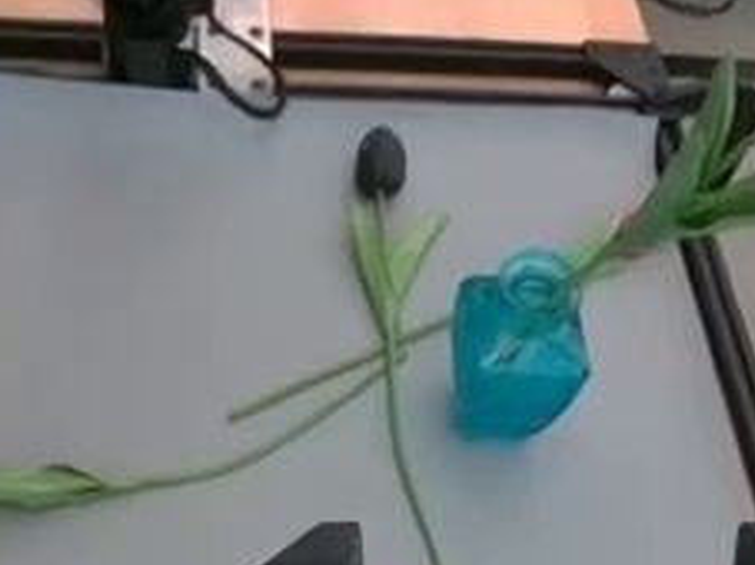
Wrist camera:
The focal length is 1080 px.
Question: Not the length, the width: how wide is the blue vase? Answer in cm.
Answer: 7.0

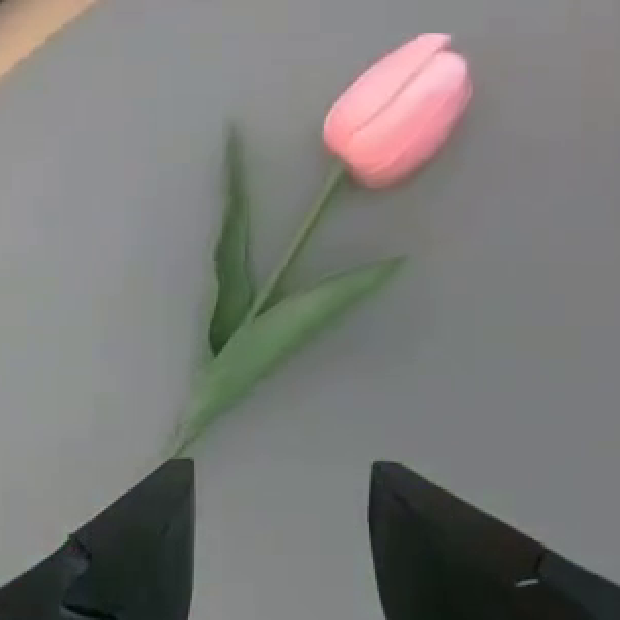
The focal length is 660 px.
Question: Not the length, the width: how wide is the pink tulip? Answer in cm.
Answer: 3.1

